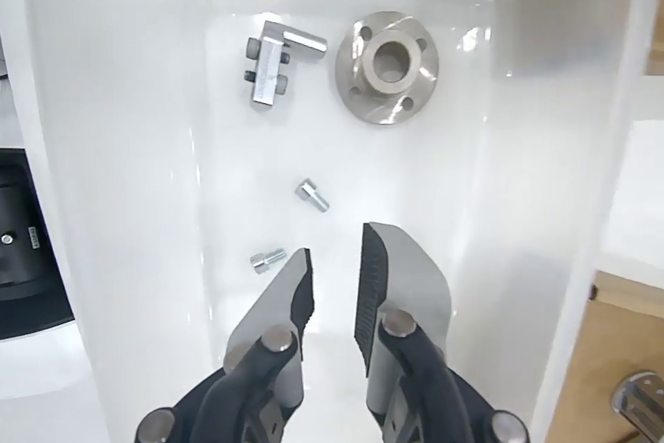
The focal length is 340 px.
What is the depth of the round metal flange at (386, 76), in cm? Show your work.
Actual size ~ 6.2 cm
Edge pixels: (386, 11), (386, 124)
Size in the image = 124 - 11 = 113 px
Distance = focal length * actual size / size in the image = 340 * 6.2 / 113 = 18.7 cm
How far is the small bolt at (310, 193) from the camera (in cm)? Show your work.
Actual size ~ 2.4 cm
Edge pixels: (300, 183), (326, 210)
Size in the image = sqrt((326 - 300)**2 + (210 - 183)**2) = 37 px
Distance = focal length * actual size / size in the image = 340 * 2.4 / 37 = 22.1 cm
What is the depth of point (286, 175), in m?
0.208
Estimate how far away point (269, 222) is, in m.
0.217
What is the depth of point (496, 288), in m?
0.234
